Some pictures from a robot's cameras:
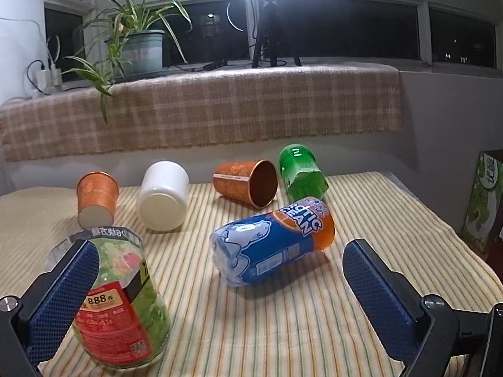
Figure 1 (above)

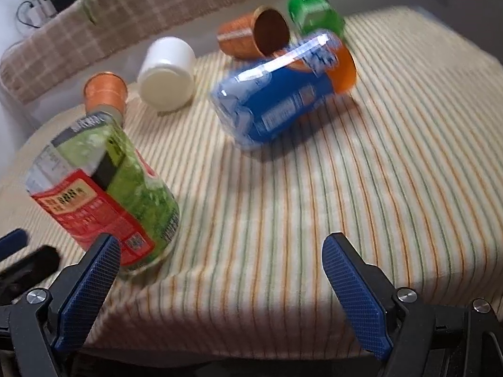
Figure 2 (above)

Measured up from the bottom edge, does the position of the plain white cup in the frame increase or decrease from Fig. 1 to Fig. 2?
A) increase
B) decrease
A
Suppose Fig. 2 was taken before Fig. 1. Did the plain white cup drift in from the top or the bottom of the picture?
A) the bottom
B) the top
B
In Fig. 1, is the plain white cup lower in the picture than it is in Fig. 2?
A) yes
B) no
A
